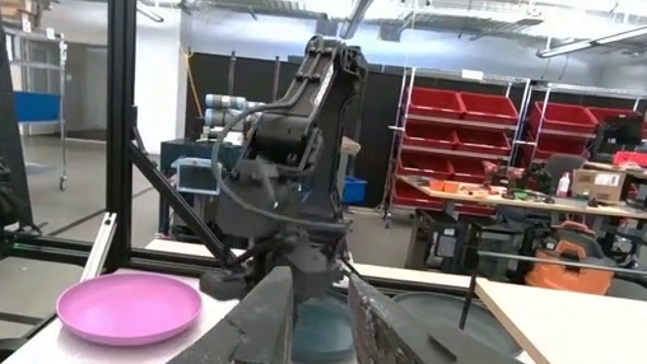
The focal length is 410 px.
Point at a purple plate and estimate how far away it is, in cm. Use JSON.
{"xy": [124, 309], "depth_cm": 58.8}
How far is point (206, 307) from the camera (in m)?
0.624
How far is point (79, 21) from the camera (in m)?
4.199
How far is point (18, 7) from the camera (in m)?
3.367
